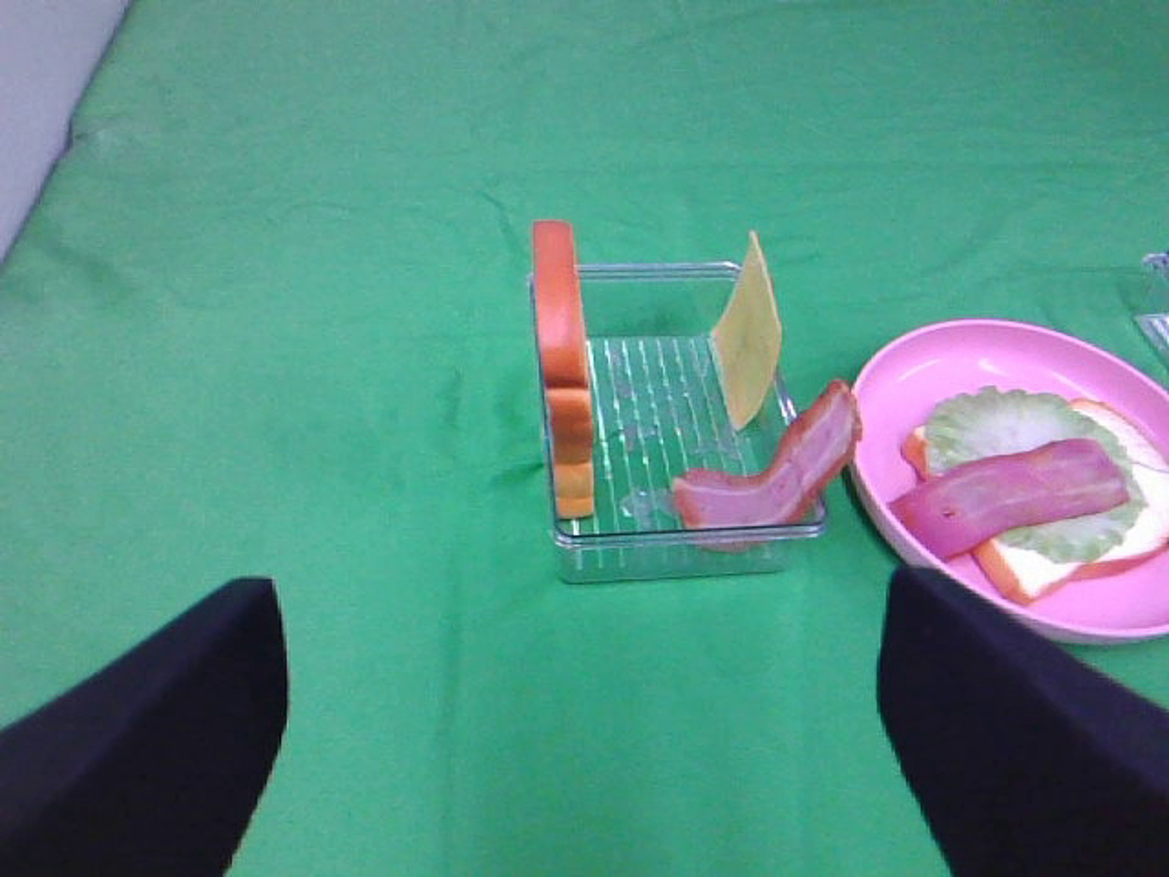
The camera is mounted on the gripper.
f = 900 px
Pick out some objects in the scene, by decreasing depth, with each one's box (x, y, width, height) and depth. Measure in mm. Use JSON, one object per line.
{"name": "pink plate", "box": [851, 320, 318, 323], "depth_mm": 540}
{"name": "green lettuce leaf", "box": [924, 387, 221, 176], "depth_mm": 510}
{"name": "bacon slice", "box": [890, 438, 239, 121], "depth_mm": 468}
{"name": "white bread slice", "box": [902, 398, 267, 207], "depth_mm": 449}
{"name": "bacon slice", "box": [674, 380, 188, 148], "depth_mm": 438}

